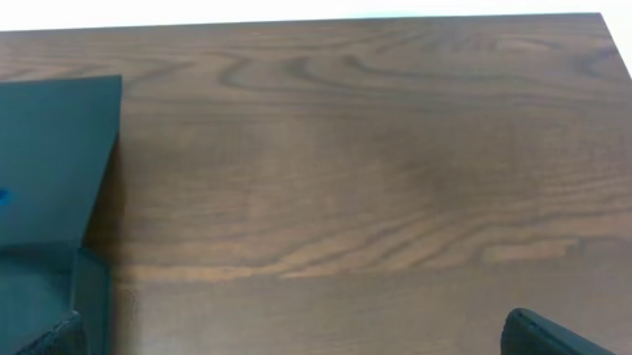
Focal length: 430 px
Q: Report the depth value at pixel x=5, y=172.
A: 0.431 m
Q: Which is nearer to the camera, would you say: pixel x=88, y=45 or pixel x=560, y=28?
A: pixel x=88, y=45
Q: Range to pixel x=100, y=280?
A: 0.402 m
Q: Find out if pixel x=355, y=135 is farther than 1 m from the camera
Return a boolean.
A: false
